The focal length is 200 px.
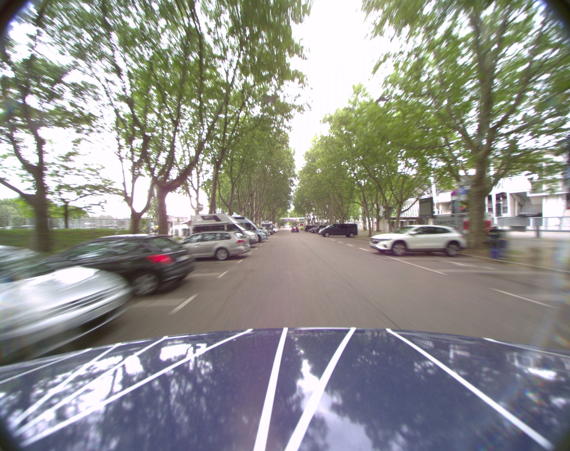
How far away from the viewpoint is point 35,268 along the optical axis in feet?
10.9

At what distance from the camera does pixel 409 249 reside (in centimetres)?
984

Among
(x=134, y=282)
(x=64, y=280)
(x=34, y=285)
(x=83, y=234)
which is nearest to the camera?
(x=34, y=285)

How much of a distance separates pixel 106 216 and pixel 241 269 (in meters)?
27.4

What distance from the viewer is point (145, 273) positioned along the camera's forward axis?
4.59 m

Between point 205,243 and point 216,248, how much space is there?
85 centimetres

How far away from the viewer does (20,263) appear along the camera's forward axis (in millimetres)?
3317

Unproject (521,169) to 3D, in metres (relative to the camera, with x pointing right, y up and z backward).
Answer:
(22.93, 5.61, -19.49)

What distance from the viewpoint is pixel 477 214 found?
1150cm

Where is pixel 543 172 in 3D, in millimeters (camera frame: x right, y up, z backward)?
(25746, 5479, -20036)

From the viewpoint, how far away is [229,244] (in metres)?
9.47

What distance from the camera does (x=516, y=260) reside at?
9.40 meters

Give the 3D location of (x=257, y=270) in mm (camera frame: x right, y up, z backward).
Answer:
(-1086, -1636, -7657)

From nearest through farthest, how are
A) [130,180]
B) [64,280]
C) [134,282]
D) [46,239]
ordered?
[64,280], [134,282], [46,239], [130,180]

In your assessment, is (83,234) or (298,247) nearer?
(298,247)

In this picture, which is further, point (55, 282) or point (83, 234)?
point (83, 234)

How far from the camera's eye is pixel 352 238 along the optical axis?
25.4 m

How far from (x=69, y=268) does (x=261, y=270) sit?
5.12 metres

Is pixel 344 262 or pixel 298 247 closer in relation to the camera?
pixel 344 262

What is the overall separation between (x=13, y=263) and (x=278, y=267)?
6436 millimetres

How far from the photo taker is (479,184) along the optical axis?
449 inches

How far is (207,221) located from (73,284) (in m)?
11.8

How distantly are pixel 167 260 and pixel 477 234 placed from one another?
15366 mm
